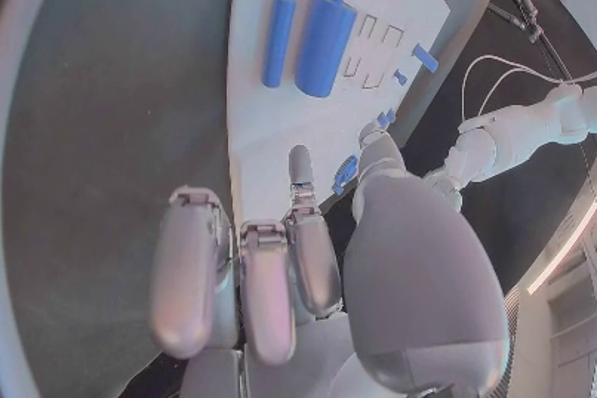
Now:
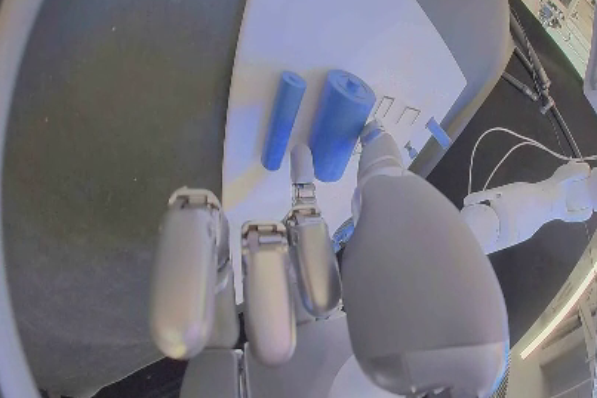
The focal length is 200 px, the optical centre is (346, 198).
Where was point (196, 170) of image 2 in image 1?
[203, 97]
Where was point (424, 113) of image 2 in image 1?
[408, 35]
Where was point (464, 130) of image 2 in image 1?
[454, 64]
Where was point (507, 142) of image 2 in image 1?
[498, 70]
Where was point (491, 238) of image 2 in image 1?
[488, 163]
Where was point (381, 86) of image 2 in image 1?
[364, 6]
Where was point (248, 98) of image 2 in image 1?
[247, 20]
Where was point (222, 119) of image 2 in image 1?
[225, 43]
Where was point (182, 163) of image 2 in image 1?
[191, 90]
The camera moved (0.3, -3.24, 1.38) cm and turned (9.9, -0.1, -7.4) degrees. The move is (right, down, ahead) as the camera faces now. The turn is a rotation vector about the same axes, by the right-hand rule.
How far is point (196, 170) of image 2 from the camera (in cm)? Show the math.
Match in image 1: (203, 97)
Lens distortion: too large to triangulate
Depth ≈ 9.9 cm
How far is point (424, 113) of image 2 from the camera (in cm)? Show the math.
Match in image 1: (408, 35)
Lens distortion: too large to triangulate
Depth ≈ 26.2 cm
